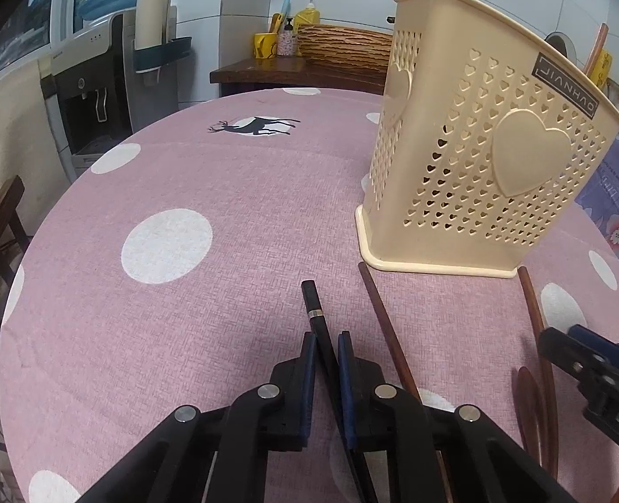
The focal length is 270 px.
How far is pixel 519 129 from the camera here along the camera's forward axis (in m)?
0.084

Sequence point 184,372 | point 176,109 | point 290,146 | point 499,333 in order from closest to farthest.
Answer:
point 184,372 → point 499,333 → point 290,146 → point 176,109

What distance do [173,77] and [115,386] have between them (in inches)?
36.02

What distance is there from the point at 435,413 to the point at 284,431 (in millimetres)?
44

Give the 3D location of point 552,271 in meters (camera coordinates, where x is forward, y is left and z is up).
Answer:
(0.179, -0.229, -0.014)

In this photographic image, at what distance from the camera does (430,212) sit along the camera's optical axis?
0.131 m

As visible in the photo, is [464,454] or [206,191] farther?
[206,191]

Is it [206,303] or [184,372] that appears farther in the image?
[206,303]

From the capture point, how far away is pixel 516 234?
0.137 m

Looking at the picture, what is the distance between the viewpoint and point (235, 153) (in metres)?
0.250

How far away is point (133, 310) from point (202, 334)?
1.91 inches

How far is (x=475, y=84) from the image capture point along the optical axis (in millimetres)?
75

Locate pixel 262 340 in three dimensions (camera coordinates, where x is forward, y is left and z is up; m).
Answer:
(0.127, 0.024, -0.043)

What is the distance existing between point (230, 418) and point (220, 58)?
0.901 metres

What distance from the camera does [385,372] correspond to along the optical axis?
0.393 feet

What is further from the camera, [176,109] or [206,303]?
[176,109]

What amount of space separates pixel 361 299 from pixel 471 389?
0.268 ft

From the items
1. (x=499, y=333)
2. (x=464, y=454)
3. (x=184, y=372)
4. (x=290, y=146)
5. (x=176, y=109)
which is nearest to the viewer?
(x=464, y=454)

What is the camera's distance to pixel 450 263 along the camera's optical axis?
0.530 feet

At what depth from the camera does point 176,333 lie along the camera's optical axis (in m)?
0.125

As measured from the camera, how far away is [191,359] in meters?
0.117

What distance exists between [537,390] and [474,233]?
10.8cm

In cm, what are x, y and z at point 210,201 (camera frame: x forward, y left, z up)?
(19.8, 7.7, 3.9)
